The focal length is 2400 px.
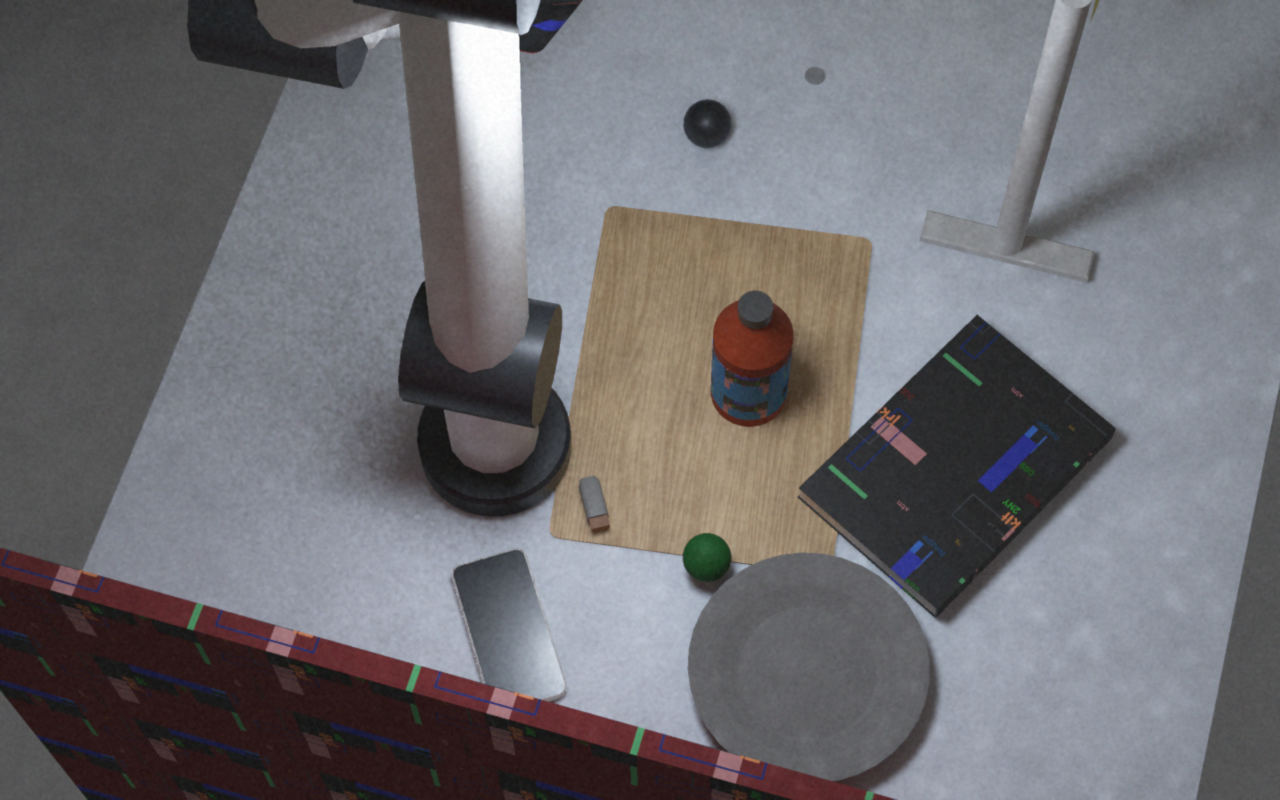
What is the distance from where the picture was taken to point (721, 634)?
2.072m

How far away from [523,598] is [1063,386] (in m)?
0.521

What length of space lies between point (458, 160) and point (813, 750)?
638 millimetres

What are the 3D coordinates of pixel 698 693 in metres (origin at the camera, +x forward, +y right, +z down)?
(2.041, 0.050, 0.250)

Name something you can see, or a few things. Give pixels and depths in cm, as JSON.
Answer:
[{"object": "plate", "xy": [809, 665], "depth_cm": 206.9}, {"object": "coin", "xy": [815, 75], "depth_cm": 232.5}]

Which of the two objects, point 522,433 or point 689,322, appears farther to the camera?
point 689,322

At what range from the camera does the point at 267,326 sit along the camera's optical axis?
87.24 inches

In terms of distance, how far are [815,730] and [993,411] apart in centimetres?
33.5

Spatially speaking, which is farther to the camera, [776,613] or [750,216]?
[750,216]

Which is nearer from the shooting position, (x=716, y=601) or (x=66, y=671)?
(x=66, y=671)

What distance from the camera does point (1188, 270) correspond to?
7.327 ft

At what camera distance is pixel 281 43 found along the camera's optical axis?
1733 mm

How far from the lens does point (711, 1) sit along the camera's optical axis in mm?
2364

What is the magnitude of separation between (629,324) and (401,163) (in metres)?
0.279

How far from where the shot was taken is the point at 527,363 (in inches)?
75.87

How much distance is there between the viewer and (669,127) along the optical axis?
2.303m

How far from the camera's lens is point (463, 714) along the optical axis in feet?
5.516

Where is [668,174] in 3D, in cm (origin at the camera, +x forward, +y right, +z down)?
(228.1, 2.7, -21.5)
